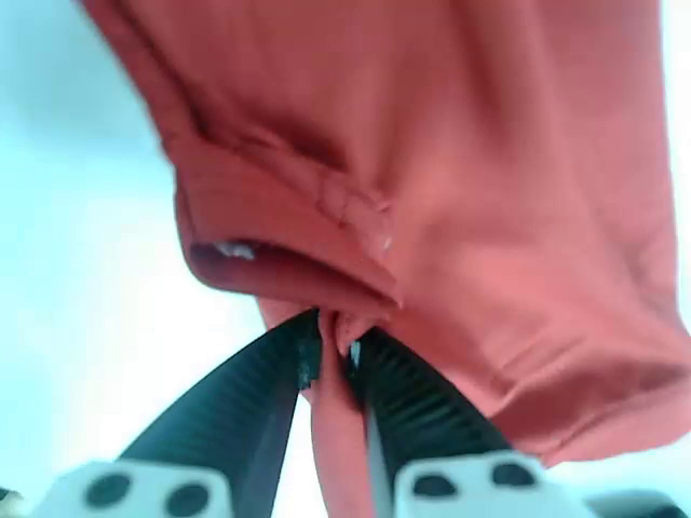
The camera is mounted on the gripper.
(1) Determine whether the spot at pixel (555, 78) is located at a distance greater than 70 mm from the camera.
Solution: yep
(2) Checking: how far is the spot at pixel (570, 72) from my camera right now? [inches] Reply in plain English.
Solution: Along the camera's viewing axis, the spot at pixel (570, 72) is 5.2 in out.
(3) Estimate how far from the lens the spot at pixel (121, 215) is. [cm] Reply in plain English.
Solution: The distance from the camera to the spot at pixel (121, 215) is 16.0 cm.
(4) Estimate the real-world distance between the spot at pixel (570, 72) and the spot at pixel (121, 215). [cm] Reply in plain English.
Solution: The distance from the spot at pixel (570, 72) to the spot at pixel (121, 215) is 14.2 cm.
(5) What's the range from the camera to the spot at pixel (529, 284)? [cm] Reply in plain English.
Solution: The depth of the spot at pixel (529, 284) is 15.9 cm.
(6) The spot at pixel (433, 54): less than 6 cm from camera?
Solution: nope
